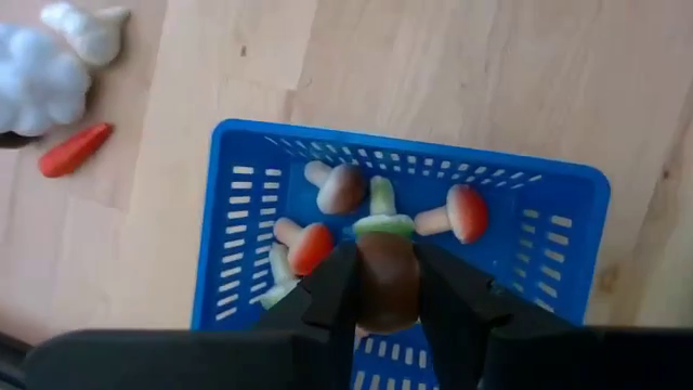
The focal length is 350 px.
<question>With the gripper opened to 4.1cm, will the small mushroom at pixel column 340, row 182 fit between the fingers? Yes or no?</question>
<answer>Yes</answer>
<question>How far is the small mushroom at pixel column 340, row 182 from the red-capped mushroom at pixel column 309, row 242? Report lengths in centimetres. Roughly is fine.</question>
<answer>I'd say 3cm.</answer>
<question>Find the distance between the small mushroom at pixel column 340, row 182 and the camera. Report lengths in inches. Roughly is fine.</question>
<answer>Around 7in.</answer>
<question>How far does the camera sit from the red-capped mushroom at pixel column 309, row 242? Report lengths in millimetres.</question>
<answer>Somewhere near 172mm.</answer>
